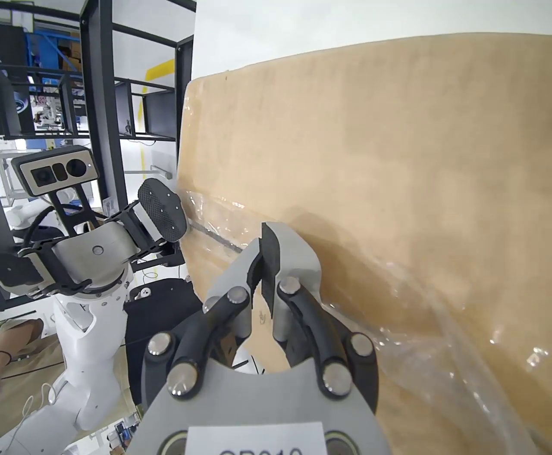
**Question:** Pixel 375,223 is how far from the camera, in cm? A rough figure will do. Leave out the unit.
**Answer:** 10

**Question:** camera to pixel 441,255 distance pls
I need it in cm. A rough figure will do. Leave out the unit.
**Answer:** 9

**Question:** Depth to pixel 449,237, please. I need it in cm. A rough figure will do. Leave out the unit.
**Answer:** 8

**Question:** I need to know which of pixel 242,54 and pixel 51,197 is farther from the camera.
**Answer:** pixel 242,54

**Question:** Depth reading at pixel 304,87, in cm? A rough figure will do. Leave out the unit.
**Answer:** 11

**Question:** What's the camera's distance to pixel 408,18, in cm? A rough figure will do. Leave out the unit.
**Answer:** 19

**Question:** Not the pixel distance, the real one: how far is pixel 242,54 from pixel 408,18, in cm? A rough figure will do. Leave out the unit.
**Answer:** 27

